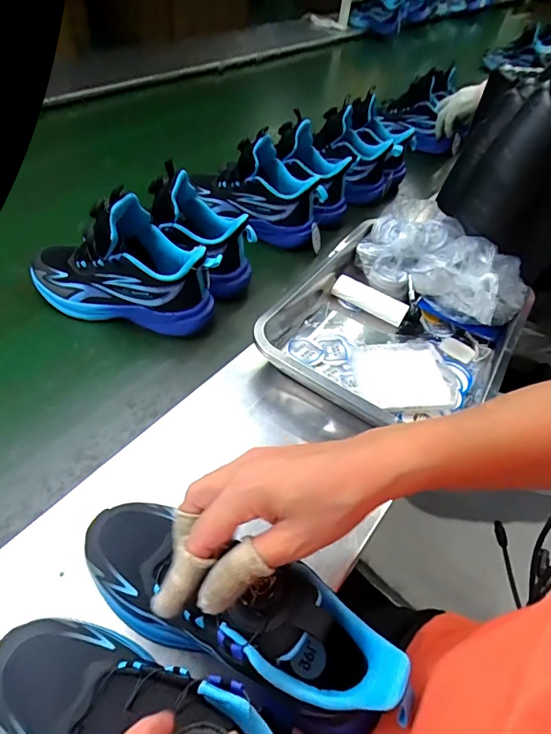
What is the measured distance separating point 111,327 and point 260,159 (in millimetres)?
371

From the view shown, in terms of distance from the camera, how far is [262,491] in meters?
0.24

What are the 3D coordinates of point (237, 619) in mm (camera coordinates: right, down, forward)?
(-23, 151, 264)

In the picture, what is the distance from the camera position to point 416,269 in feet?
2.00

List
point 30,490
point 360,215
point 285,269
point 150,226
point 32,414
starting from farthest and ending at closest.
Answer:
1. point 360,215
2. point 285,269
3. point 150,226
4. point 32,414
5. point 30,490

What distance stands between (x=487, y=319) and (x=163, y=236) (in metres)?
0.41

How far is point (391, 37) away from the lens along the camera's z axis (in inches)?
84.82

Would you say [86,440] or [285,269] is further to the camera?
[285,269]

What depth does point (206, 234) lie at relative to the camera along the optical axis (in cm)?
62.1

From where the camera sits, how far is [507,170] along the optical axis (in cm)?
57.6

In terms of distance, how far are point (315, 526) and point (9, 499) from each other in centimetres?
33.0

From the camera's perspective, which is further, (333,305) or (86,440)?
(333,305)

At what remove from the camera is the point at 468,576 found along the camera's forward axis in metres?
0.94

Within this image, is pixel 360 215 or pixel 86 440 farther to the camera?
pixel 360 215

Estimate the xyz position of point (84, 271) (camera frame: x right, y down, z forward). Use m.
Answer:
(-0.235, -0.118, 0.543)

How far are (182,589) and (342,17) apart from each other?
285.2 centimetres

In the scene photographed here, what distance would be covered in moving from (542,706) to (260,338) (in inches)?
14.78

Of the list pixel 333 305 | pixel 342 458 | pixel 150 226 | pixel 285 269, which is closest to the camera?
pixel 342 458

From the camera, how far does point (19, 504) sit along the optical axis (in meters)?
0.41

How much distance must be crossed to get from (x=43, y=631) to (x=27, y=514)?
0.491 ft

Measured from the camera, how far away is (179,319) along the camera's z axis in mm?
561

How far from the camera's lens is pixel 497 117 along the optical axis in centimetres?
66.0

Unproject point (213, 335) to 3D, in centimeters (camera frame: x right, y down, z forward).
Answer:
(-8.5, -4.4, 60.8)
